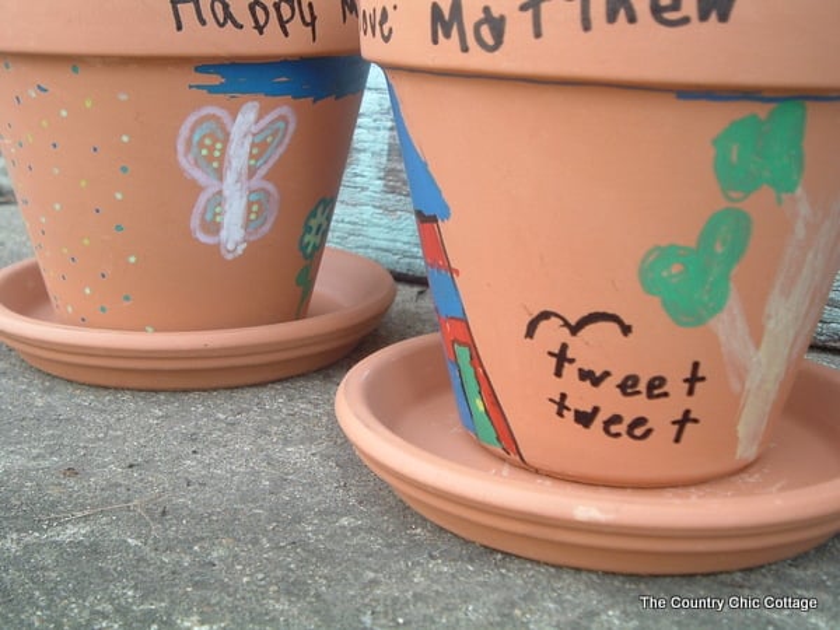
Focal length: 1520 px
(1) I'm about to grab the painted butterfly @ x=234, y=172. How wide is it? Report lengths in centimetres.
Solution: 3.6 cm
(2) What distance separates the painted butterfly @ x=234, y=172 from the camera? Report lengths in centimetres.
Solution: 55.2 cm
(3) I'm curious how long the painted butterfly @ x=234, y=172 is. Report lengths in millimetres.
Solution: 56 mm
